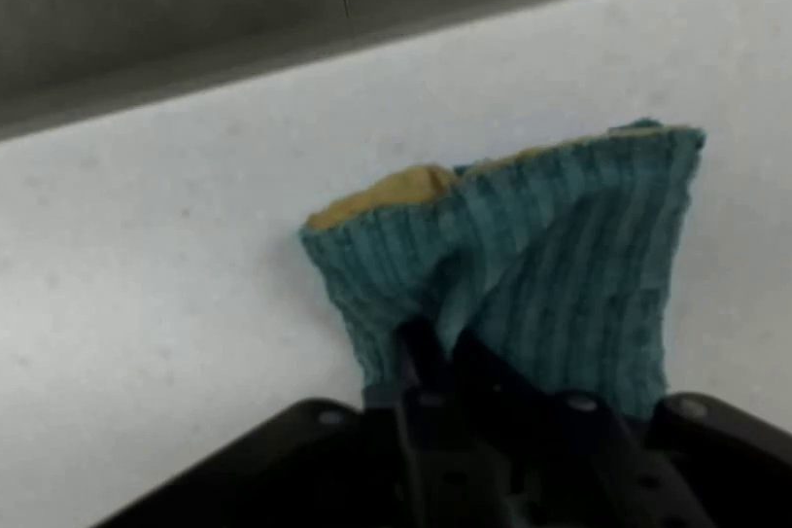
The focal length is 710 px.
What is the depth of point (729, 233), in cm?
16.9
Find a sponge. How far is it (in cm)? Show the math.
Position in the image: (566, 281)
Edge pixels: (306, 252), (672, 271)
Apparent size = √((672 - 306)² + (271 - 252)²) = 366 px
Real size ≈ 7.7 cm
Depth = focal length × real size / apparent size = 710 × 7.7 / 366 = 14.9 cm
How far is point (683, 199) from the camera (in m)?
0.142
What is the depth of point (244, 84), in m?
0.158
